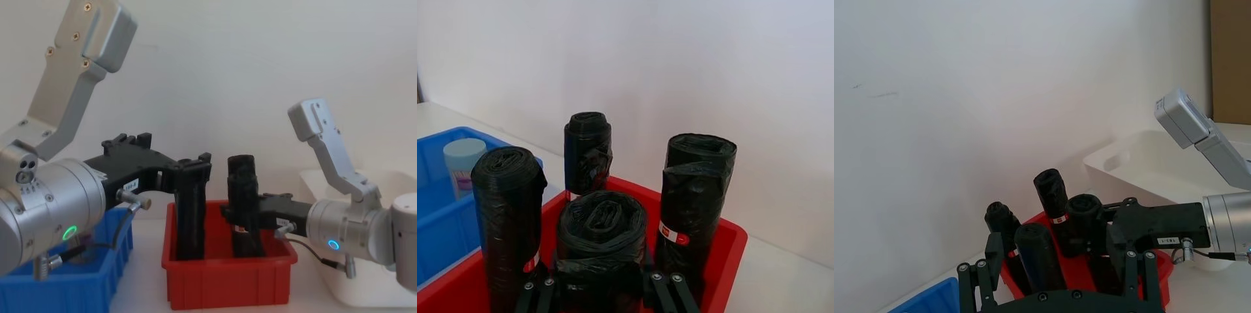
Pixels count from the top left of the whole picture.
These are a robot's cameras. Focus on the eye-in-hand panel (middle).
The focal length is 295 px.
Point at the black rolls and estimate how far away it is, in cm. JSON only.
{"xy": [696, 188], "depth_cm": 19.8}
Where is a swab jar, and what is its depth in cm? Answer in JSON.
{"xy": [462, 166], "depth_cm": 34.8}
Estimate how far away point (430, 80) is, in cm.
69.4
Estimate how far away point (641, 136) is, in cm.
41.2
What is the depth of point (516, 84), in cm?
52.3
